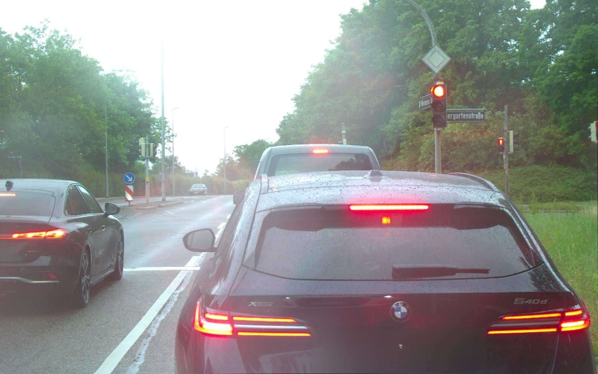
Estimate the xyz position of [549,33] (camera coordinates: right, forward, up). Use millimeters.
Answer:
(12472, 52672, 7330)

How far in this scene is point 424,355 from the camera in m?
4.15

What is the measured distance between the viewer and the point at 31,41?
7974 centimetres

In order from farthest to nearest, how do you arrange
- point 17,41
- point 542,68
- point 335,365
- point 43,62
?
point 43,62 > point 17,41 > point 542,68 > point 335,365

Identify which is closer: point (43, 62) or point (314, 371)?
point (314, 371)

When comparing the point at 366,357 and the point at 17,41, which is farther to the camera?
the point at 17,41

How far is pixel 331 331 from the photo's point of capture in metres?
4.15

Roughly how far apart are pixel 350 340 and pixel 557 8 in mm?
50077

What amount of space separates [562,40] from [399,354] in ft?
165

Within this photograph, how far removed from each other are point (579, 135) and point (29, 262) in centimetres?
4082

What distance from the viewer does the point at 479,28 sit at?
57.9 metres

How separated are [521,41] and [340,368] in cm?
5471

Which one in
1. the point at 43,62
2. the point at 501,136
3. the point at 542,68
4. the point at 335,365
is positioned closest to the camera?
the point at 335,365

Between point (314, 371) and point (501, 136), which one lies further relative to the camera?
point (501, 136)

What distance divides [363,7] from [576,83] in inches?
906

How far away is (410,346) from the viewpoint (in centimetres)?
418

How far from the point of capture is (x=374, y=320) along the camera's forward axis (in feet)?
13.6

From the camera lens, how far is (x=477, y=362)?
4139 millimetres

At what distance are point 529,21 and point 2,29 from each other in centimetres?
3518

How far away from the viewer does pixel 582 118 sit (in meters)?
49.1

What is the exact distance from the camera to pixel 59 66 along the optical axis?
261 ft

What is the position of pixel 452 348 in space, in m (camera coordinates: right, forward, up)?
(0.60, 4.15, -0.64)

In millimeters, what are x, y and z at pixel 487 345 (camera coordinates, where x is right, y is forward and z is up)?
(747, 4194, -633)
